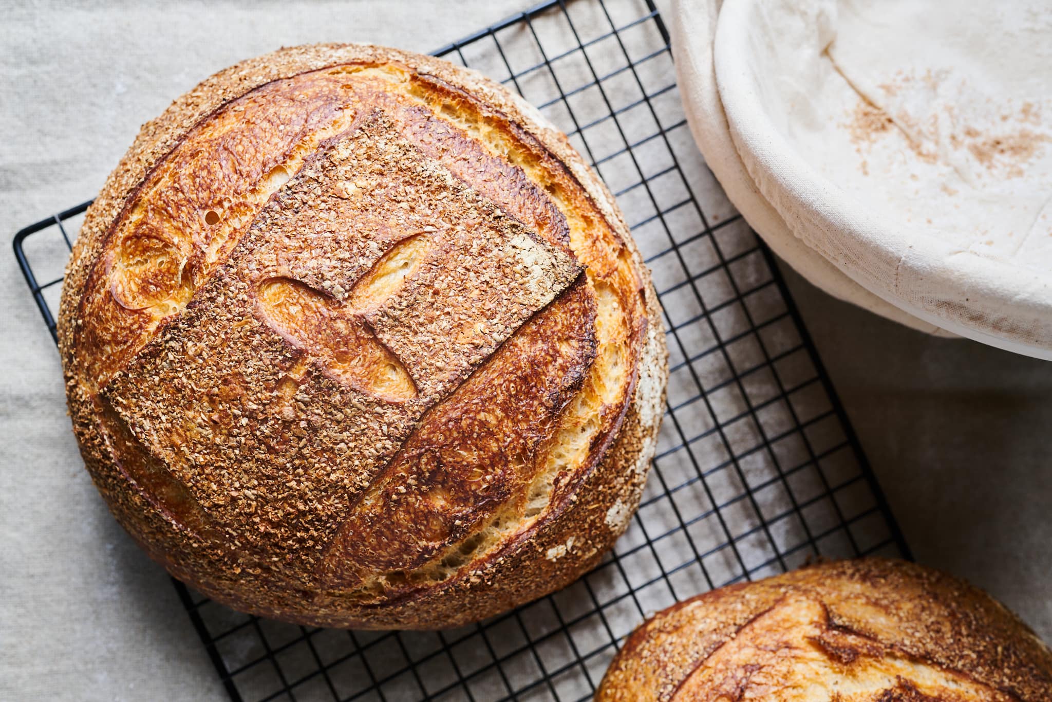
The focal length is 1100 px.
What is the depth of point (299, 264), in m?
0.41
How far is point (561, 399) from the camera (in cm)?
41.8
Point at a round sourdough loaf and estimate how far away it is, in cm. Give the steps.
Position in the image: (362, 344)
Opposite edges: (105, 184), (631, 513)
Size in the image = √((631 − 105)² + (513 − 184)²) = 620 px
Actual size ≈ 23.5 cm
Distance from the camera = focal length × actual size ÷ size in the image = 1100 × 23.5 ÷ 620 = 41.7 cm
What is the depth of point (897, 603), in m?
0.47
